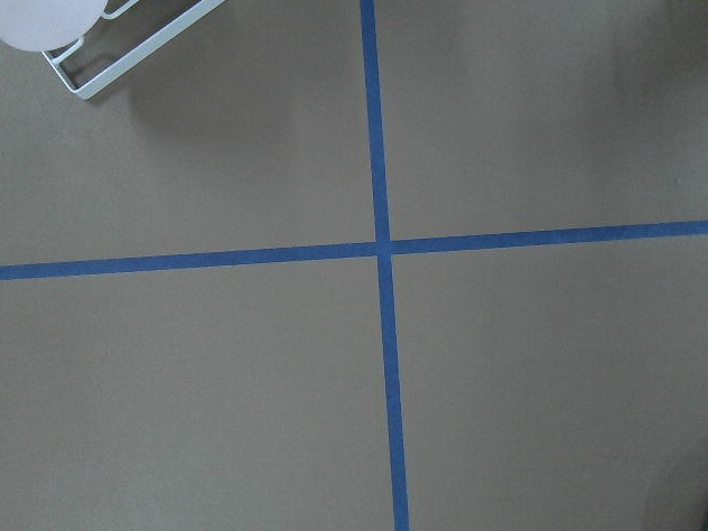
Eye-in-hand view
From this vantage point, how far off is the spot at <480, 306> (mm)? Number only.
357
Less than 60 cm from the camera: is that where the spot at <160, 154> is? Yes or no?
Yes
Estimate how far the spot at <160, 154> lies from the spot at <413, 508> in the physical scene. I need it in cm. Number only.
30.0
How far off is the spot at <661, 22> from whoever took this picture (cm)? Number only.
36.0
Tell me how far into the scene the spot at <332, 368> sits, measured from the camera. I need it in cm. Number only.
35.8
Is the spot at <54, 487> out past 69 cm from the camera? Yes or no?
No
